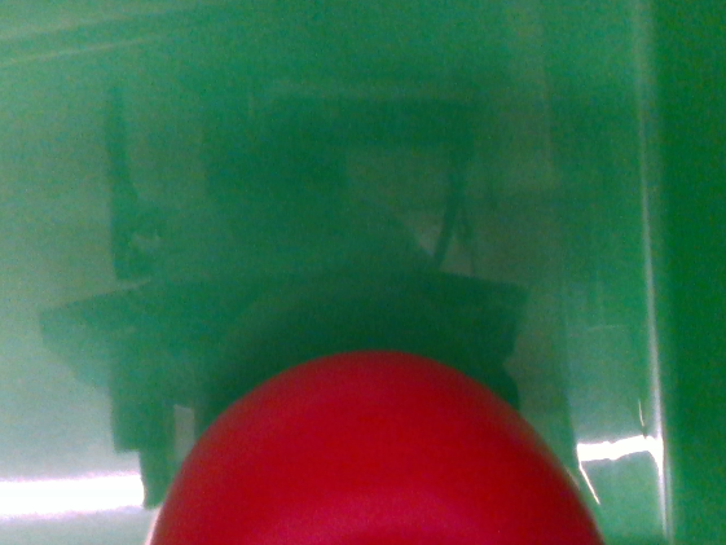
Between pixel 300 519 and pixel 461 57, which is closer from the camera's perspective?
pixel 300 519

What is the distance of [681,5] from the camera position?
0.15 meters

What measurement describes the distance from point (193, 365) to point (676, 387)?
100 millimetres

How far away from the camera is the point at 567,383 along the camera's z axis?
6.61 inches

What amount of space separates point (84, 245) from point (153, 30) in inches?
1.66

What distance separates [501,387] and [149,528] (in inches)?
3.12

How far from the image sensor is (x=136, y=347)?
157mm

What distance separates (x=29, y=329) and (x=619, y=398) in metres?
0.12

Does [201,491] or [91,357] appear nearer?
[201,491]

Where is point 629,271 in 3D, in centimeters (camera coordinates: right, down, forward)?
(5.5, 0.0, 16.4)

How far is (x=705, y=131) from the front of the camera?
146 mm

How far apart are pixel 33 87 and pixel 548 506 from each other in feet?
0.37

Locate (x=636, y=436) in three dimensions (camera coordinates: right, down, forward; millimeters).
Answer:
(59, 36, 172)

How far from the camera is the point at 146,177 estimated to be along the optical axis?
0.493ft

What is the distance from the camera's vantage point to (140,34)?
0.477 ft

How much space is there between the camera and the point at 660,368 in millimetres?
168

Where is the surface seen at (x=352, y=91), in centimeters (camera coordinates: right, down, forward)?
(-0.2, -3.4, 15.1)

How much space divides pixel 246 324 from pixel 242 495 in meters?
0.05

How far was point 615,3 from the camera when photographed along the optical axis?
0.501 feet

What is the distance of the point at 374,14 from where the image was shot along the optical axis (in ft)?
0.49

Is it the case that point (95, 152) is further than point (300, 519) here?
Yes
